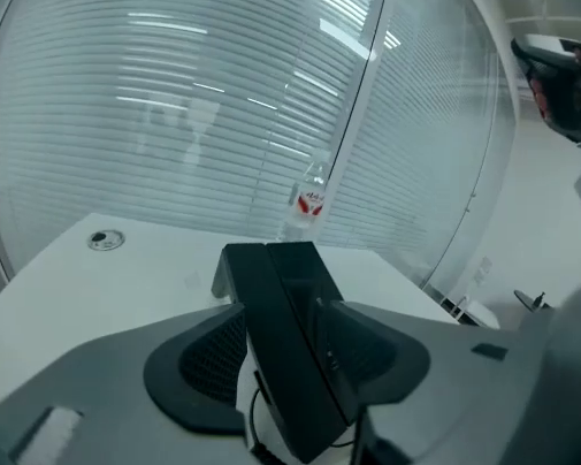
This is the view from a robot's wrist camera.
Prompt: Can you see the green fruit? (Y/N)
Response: N

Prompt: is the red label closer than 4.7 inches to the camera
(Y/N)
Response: N

